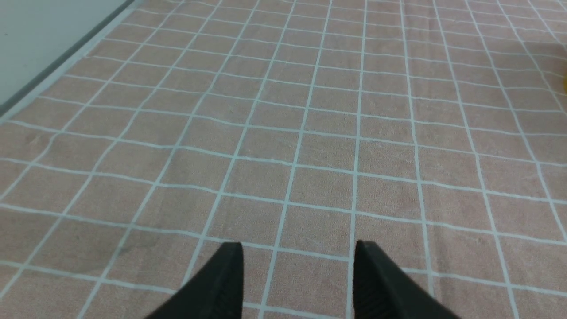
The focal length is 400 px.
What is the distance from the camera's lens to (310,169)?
31.2 cm

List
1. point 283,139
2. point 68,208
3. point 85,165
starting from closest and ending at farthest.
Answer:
point 68,208
point 85,165
point 283,139

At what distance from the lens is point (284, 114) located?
363 millimetres

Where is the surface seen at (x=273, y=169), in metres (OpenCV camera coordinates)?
(-0.010, 0.004, 0.311)

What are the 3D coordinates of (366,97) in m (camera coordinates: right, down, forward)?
(0.078, -0.066, 0.391)

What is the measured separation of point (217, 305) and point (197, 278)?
0.041ft

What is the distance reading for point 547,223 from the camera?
28.6 centimetres

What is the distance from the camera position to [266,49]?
450 mm

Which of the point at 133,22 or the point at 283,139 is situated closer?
the point at 283,139

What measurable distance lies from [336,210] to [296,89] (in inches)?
6.12

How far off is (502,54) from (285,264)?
38.8cm

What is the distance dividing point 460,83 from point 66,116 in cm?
37.9

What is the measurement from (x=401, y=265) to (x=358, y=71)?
237 millimetres

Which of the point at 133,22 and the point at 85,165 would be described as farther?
the point at 133,22

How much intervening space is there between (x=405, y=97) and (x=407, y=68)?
0.06m

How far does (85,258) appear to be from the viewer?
0.24 m

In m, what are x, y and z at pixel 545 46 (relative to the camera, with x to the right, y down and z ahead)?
(0.316, -0.144, 0.490)

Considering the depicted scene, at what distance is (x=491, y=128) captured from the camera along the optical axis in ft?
1.20

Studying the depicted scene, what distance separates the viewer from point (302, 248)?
258 mm

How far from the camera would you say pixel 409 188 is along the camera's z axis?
0.996 ft

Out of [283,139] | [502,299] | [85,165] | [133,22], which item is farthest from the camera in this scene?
[133,22]

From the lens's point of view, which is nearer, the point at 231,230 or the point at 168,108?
the point at 231,230

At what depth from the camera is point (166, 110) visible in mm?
358
